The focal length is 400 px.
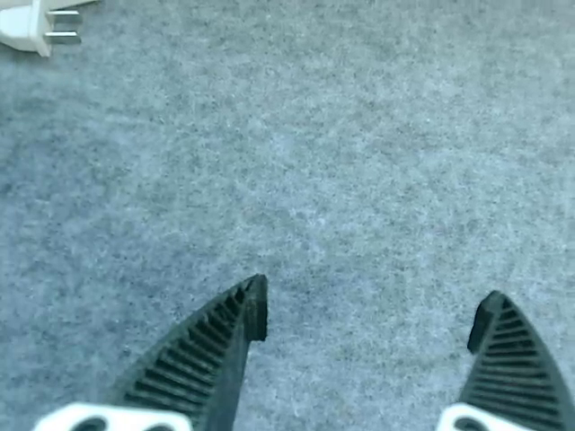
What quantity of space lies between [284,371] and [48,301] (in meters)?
0.093

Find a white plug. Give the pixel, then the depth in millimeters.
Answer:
(31, 25), 179 millimeters

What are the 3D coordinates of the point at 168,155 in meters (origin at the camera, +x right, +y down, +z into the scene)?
(-0.057, -0.026, 0.178)

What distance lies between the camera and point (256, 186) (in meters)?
0.177

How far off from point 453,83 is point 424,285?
0.109 meters

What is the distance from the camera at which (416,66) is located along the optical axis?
0.692 feet

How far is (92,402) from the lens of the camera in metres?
0.142

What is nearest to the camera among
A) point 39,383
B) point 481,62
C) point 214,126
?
point 39,383

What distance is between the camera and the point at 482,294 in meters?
0.170

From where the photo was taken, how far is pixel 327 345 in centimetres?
15.7

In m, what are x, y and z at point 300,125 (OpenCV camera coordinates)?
(0.001, -0.043, 0.190)

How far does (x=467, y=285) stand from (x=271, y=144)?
10.5cm

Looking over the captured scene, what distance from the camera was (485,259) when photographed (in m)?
0.176

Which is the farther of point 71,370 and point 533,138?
point 533,138

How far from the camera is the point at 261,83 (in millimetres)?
197

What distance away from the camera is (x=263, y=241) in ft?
0.551

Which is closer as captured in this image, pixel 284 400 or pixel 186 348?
pixel 186 348

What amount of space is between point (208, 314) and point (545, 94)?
0.682 feet
